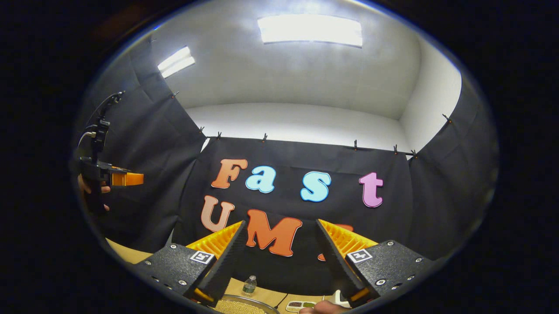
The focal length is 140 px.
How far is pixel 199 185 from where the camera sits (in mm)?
932

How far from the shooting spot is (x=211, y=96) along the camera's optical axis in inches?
79.77

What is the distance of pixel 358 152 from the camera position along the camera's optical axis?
823 mm

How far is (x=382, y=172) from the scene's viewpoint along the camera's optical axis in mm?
699

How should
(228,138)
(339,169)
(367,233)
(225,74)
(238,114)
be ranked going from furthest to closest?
1. (238,114)
2. (225,74)
3. (228,138)
4. (339,169)
5. (367,233)

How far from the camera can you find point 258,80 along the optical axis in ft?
5.267

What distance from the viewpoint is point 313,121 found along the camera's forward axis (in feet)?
5.533

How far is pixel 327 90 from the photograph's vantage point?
156.0 centimetres

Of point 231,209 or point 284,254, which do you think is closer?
point 284,254

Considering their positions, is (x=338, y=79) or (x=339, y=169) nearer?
(x=339, y=169)

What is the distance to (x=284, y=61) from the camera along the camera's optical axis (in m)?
1.239

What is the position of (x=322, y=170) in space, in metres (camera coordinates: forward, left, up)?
(0.800, -0.245, -0.069)

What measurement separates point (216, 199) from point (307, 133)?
1.253 m

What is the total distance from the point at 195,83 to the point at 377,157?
2.698m

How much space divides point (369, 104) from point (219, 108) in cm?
242.0

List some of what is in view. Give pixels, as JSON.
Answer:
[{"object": "table", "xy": [126, 253]}, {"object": "round metal pot", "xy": [244, 306]}]

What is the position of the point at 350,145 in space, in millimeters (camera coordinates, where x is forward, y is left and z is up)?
(885, -479, 115)

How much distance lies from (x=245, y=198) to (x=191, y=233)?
0.589 metres
